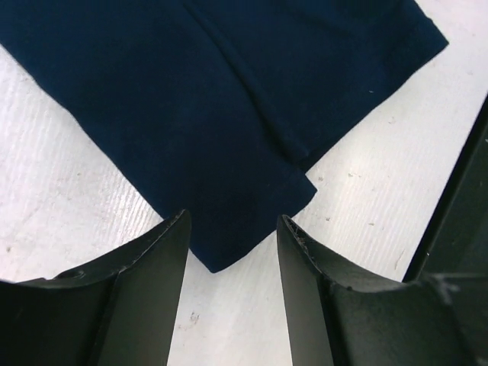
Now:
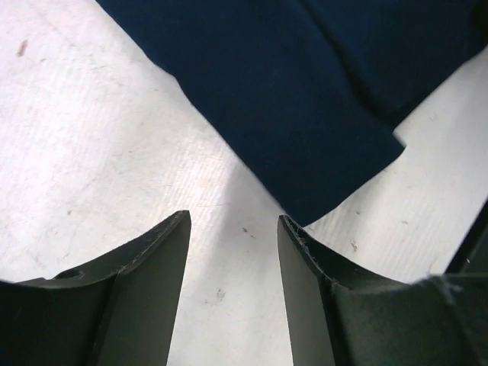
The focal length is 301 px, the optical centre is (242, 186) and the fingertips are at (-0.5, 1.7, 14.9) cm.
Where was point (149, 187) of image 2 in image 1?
[104, 211]
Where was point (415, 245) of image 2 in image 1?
[381, 244]
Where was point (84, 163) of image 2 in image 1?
[22, 191]
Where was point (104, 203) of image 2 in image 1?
[52, 234]
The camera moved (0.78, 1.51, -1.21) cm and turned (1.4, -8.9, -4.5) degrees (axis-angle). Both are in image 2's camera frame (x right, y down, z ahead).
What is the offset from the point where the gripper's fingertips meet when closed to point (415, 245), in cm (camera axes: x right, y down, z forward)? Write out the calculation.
Match in image 1: (381, 244)
Lens distortion: small
Without the rotation = (381, 244) rotated by (-1.4, 8.9, 4.5) degrees = (438, 271)
Parallax in y = 271 − 245 = 26 px
Pixels from centre = 271 − 186 = 85 px
Depth = (focal length × move down − pixels from centre × move ahead) / parallax = (301 × 1.51 − 85 × (-1.21)) / 26 = (454.51 − (-102.85)) / 26 = 557.36 / 26 = 21.4 cm
Right of the camera = (x − centre x) × depth / focal length = (415 − 242) × 21.4 / 301 = 12.3 cm
Down from the camera = (y − centre y) × depth / focal length = (245 − 186) × 21.4 / 301 = 4.2 cm
Offset = (right, down, depth) − fingertips = (12.3, 4.2, 21.4) − (-0.5, 1.7, 14.9) = (12.8, 2.5, 6.5) cm
Between the fingers? no
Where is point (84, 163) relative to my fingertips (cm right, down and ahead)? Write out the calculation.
Match in image 1: (22, 191)
Lens distortion: small
Without the rotation = (22, 191) rotated by (-1.4, 8.9, 4.5) degrees = (87, 184)
Parallax in y = 184 − 163 = 21 px
Pixels from centre = 184 − 186 = -2 px
Depth = (focal length × move down − pixels from centre × move ahead) / parallax = (301 × 1.51 − (-2) × (-1.21)) / 21 = (454.51 − 2.42) / 21 = 452.09 / 21 = 21.5 cm
Right of the camera ≈ -11.4 cm
Down from the camera ≈ -1.7 cm
Offset = (right, down, depth) − fingertips = (-11.4, -1.7, 21.5) − (-0.5, 1.7, 14.9) = (-10.9, -3.4, 6.6) cm
Between the fingers? no
